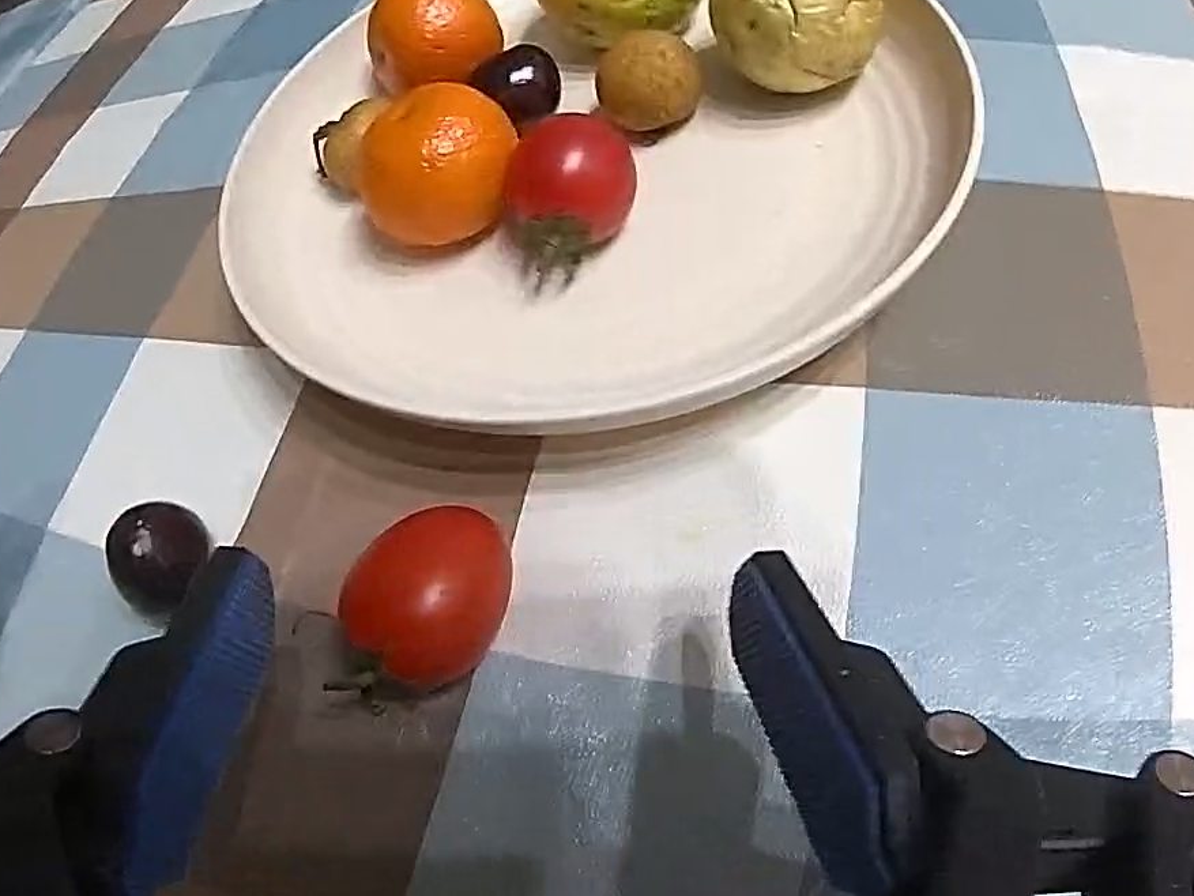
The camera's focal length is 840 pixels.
Where the red tomato at <425, 597> is the reference, is the dark plum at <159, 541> right or left of it in the photo?
a. right b. left
b.
With fingers that open to 10 mm, is the red tomato at <425, 597> too wide for the gripper to close around it?
a. No b. Yes
b.
